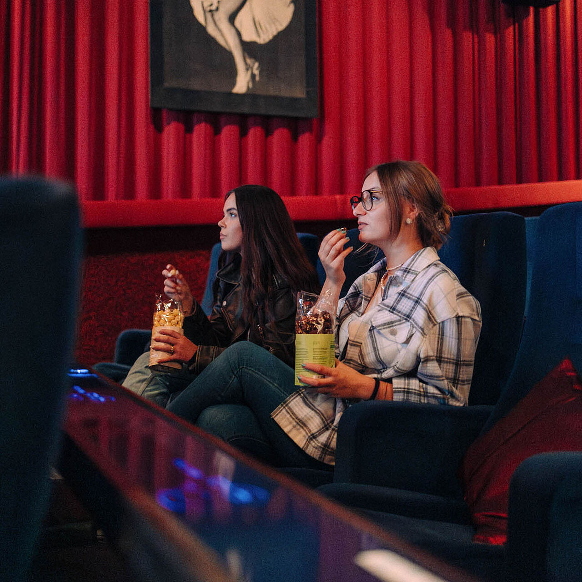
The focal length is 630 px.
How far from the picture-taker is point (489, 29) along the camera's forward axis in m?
3.85

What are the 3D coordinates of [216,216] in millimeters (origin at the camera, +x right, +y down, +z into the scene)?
(-317, -317, 2680)

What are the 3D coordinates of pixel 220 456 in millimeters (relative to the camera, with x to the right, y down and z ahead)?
(-42, 99, 376)

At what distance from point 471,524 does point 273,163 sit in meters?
2.66

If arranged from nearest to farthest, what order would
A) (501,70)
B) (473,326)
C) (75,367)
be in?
(75,367) → (473,326) → (501,70)

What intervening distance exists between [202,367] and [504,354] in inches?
31.3

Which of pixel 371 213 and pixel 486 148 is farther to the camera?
pixel 486 148

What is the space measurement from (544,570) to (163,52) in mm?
3107

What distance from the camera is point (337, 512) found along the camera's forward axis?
0.93 ft

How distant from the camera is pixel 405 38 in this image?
3.72 meters

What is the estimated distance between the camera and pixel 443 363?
4.43 feet

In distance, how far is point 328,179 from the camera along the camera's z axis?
141 inches

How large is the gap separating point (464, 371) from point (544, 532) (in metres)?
0.64

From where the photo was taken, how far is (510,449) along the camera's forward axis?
1030mm

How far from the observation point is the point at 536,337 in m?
1.22

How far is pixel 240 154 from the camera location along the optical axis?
3.46 m

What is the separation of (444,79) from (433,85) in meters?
0.07

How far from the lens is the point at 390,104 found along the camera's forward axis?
12.3 ft

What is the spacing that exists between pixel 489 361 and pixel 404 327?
0.72ft

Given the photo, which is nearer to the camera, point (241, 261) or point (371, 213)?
point (371, 213)

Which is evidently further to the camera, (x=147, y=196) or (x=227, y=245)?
(x=147, y=196)

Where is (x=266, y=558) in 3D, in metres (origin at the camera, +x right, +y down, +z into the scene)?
(-0.01, 0.10, 0.24)

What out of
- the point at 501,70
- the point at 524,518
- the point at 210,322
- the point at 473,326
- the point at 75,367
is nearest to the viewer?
the point at 524,518
